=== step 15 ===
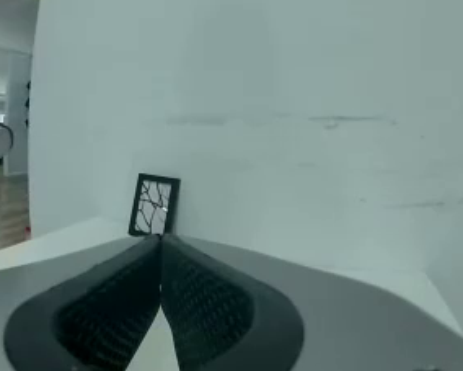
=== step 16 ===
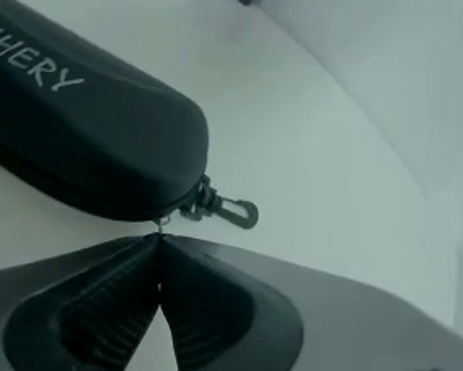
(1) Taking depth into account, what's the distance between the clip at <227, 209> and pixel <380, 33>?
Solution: 333 millimetres.
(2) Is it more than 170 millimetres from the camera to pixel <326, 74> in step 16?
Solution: Yes.
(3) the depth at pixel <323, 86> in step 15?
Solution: 442 millimetres.
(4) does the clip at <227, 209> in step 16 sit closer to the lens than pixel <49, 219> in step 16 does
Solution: No.
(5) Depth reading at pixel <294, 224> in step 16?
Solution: 188 millimetres.
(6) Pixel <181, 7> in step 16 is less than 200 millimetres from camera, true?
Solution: No.
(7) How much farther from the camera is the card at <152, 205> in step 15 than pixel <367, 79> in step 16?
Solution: 235 millimetres.
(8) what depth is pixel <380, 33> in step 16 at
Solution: 293 millimetres.
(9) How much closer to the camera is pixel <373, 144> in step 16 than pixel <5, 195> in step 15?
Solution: 2299 millimetres.
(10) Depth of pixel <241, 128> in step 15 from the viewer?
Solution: 500 millimetres.
